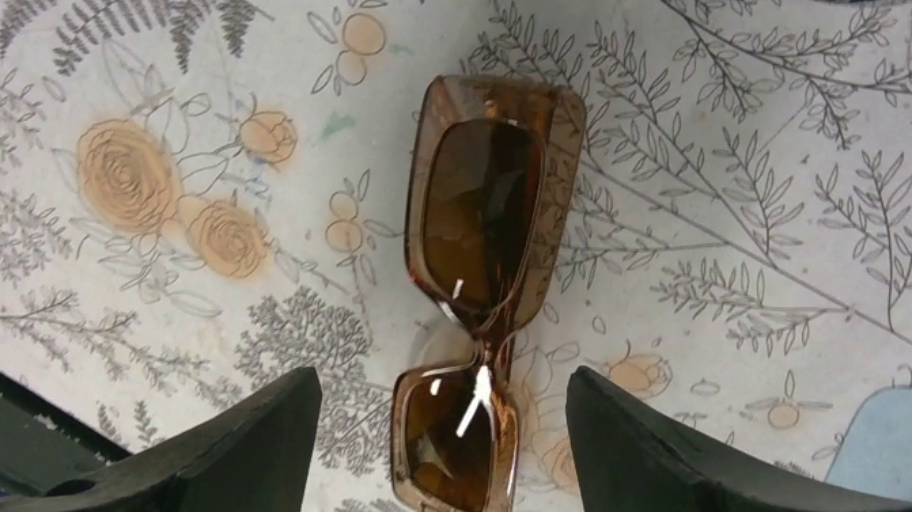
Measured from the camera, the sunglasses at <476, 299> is 6.1 inches away.
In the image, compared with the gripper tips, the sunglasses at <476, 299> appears higher.
